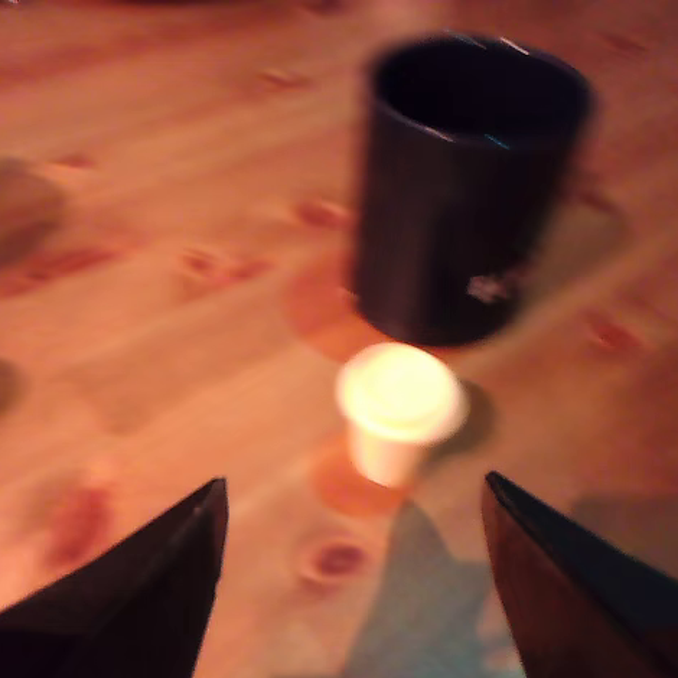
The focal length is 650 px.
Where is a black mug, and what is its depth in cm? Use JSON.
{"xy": [465, 189], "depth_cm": 22.0}
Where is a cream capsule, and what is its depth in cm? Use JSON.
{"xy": [398, 410], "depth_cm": 20.0}
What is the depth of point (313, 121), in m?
0.40
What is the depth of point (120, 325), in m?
0.28
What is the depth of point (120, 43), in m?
0.46
